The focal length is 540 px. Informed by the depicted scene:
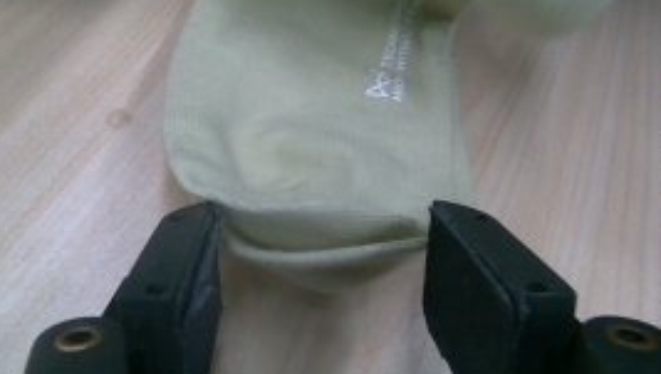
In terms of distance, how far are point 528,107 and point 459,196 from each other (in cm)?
6.6

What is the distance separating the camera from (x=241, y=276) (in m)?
0.12

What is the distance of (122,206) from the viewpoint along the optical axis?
11.7 centimetres

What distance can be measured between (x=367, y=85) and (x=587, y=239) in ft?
0.25

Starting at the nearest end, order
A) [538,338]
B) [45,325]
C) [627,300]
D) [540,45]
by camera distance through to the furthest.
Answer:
[538,338] < [45,325] < [627,300] < [540,45]

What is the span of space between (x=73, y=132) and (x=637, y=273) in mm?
154

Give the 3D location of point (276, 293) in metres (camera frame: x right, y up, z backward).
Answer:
(-0.012, -0.024, -0.119)

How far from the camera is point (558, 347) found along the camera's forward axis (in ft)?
0.23

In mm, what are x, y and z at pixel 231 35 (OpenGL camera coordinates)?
(-26, 39, -140)

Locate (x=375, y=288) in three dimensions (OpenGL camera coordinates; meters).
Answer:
(0.010, -0.024, -0.128)

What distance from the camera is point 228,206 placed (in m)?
0.09

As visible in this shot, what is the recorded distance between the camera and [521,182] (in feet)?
0.53

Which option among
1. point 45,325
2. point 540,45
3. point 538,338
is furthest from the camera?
point 540,45

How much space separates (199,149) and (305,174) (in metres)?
0.02

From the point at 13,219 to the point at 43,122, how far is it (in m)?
0.03

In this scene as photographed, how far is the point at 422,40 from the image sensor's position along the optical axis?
6.43 inches

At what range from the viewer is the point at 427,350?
0.406 ft

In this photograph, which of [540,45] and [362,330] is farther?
[540,45]

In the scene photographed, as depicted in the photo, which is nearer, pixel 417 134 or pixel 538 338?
pixel 538 338

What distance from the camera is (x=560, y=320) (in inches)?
2.79

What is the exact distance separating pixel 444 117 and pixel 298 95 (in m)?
0.04

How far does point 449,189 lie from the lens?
0.415 feet
